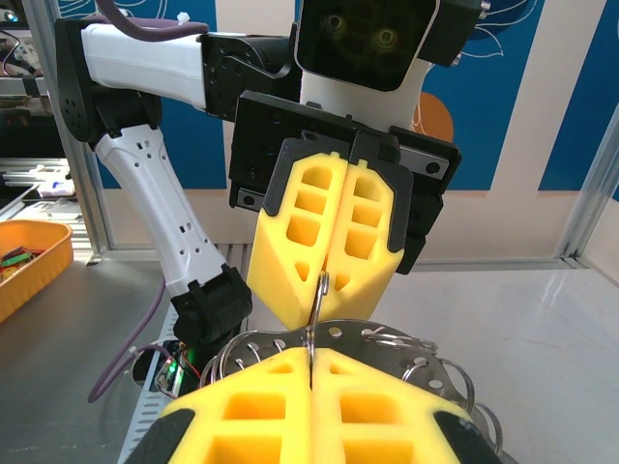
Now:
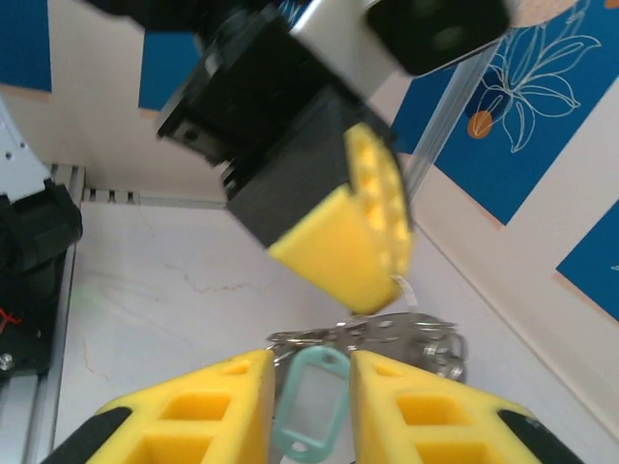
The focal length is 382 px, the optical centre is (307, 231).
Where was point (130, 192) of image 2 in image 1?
hidden
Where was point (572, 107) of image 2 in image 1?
out of view
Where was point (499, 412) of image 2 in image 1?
on the gripper
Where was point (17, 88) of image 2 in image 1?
[204, 189]
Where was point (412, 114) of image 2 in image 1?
[572, 147]
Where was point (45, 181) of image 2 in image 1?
[222, 266]
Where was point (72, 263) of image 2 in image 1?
[245, 330]
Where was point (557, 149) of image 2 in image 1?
out of view
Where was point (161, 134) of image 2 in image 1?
moved
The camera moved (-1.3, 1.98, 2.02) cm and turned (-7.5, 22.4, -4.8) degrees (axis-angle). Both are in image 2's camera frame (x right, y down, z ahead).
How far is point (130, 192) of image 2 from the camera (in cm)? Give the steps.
In image 1: hidden, so can't triangulate
Estimated depth ≈ 70.2 cm
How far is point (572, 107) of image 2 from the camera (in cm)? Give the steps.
In image 1: out of view, so can't triangulate
Estimated depth ≈ 65.4 cm
